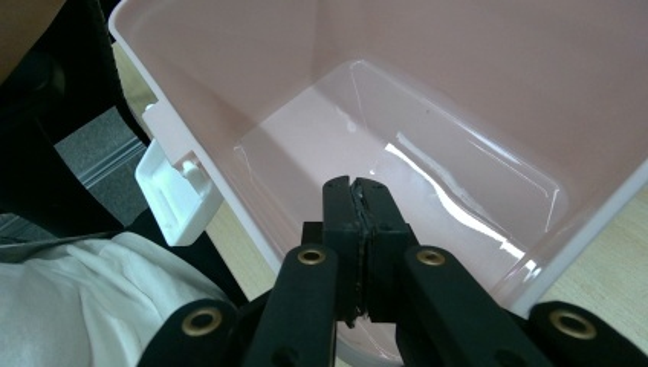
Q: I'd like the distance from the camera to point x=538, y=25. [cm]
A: 15.2 cm
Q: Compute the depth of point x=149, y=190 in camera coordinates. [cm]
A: 14.2 cm
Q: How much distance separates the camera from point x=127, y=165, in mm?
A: 1139 mm
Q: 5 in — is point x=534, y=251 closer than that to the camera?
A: no
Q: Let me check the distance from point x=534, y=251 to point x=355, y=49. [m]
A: 0.205 m
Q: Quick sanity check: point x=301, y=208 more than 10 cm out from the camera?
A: yes
